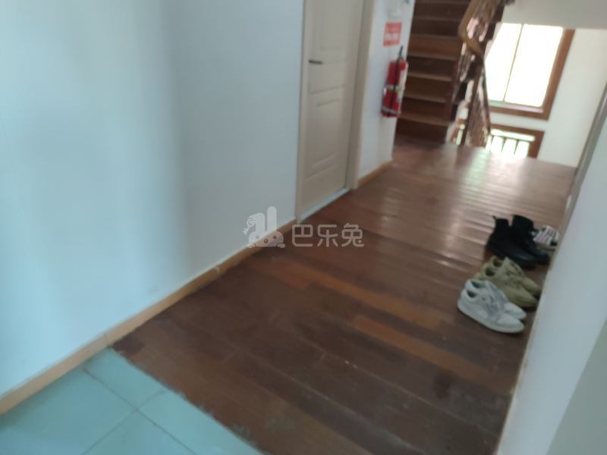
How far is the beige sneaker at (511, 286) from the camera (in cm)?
211.0
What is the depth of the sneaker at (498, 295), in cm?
202.5
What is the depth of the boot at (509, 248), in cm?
223.0
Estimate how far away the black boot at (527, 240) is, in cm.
244.8
